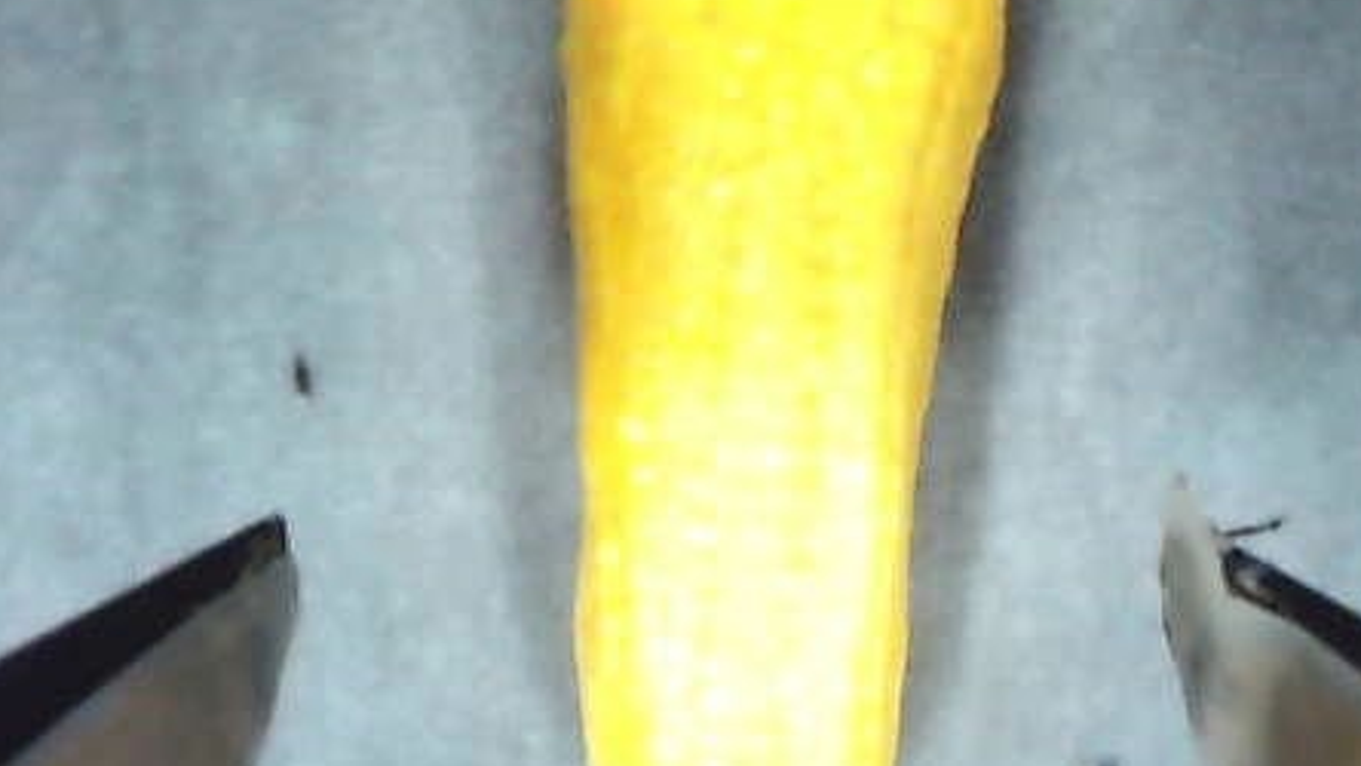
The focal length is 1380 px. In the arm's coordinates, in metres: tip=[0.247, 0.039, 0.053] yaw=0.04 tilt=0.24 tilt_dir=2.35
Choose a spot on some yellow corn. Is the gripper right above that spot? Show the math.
Yellow corn: at (764, 390)
Spot straight below the gripper: (784, 531)
Gap right in the picture ~ -0.002 m
Gap up in the picture ~ 0.016 m
Picture right, in the arm's axes = (cos(yaw), sin(yaw)) = (cos(0.04), sin(0.04)) = (0.999, 0.040)
Picture up, in the arm's axes = (-sin(yaw), cos(yaw)) = (-0.040, 0.999)
Move = gap right * picture right + gap up * picture up = -0.002 * (0.999, 0.040) + 0.016 * (-0.040, 0.999) = (-0.003, 0.016) m
Goal = tip + move = (0.247, 0.039) + (-0.003, 0.016) = (0.244, 0.055) m
Length of the move = sqrt((-0.003)**2 + 0.016**2) = 0.016 m
Lined up (within 0.02 m)? 0.016 < 0.02, so yes
